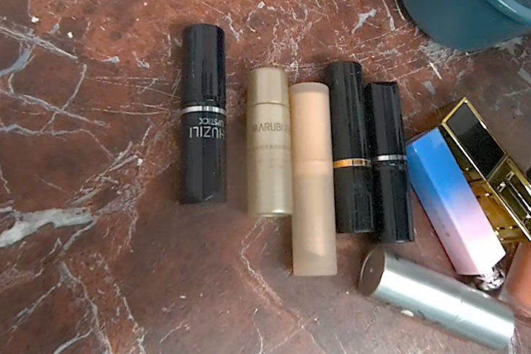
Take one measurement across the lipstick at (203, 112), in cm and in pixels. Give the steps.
Real size ≈ 7.5 cm
Edges: (203, 24), (203, 202)
Apparent size = 202 - 24 = 178 px
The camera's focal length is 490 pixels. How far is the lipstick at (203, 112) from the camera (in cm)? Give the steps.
Depth = focal length × real size / apparent size = 490 × 7.5 / 178 = 20.6 cm
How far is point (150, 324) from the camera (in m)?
0.200
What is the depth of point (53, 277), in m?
0.192
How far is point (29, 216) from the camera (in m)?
0.195
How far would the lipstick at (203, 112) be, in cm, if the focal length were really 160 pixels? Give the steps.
Depth = focal length × real size / apparent size = 160 × 7.5 / 178 = 6.7 cm
